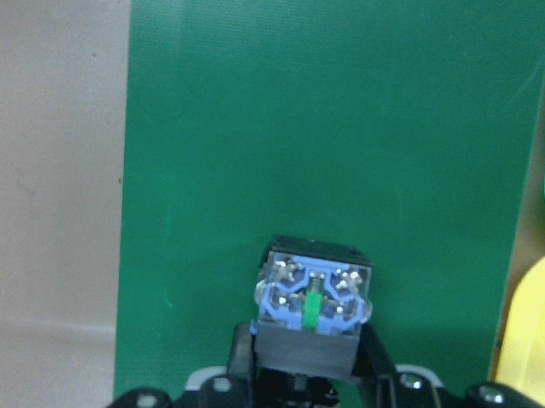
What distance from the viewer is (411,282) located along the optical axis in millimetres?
154

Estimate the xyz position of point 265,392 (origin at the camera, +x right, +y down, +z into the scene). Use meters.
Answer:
(-0.003, 0.065, 0.140)

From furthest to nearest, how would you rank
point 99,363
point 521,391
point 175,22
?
point 99,363
point 521,391
point 175,22

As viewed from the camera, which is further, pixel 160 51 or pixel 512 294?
pixel 512 294

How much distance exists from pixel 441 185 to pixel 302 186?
0.051m

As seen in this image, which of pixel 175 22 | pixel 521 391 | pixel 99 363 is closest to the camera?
pixel 175 22

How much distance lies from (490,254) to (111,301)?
0.196 meters

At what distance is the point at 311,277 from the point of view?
0.456ft

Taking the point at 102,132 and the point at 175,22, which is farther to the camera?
the point at 102,132

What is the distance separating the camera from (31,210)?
226mm

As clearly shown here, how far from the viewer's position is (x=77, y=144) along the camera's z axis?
220 millimetres

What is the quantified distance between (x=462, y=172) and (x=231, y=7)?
0.101 m

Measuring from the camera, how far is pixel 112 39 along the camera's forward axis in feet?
0.692

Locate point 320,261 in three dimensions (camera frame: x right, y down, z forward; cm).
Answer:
(1.7, 2.0, 13.9)

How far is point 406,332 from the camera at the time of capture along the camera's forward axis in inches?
6.17

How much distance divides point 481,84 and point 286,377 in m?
0.125

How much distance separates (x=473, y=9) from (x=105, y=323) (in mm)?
236

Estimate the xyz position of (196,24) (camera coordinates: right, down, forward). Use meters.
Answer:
(-0.026, -0.062, 0.140)

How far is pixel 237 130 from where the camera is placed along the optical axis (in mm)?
145

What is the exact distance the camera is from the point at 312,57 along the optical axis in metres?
0.141

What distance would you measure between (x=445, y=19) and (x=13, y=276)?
0.251m

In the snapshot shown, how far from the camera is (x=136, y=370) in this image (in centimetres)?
15.9

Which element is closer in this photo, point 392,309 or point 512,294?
point 392,309
